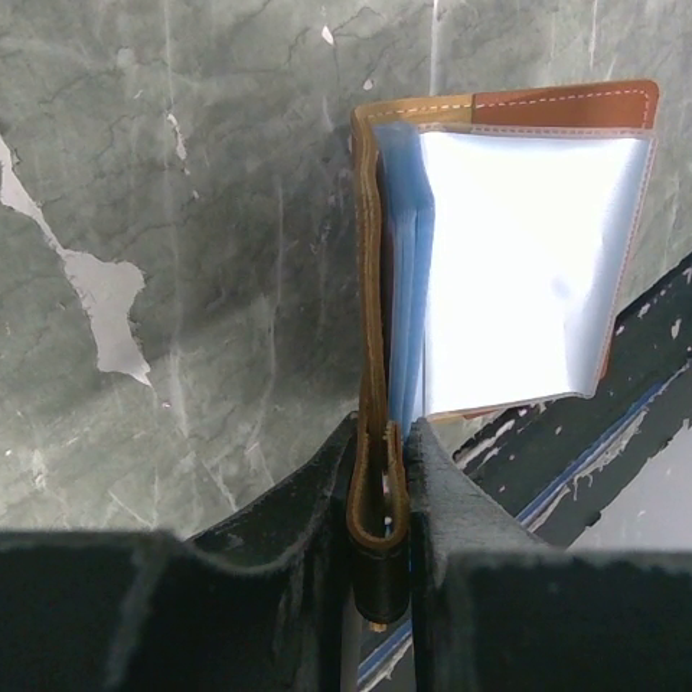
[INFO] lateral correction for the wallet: Right
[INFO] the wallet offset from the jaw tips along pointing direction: 8 cm
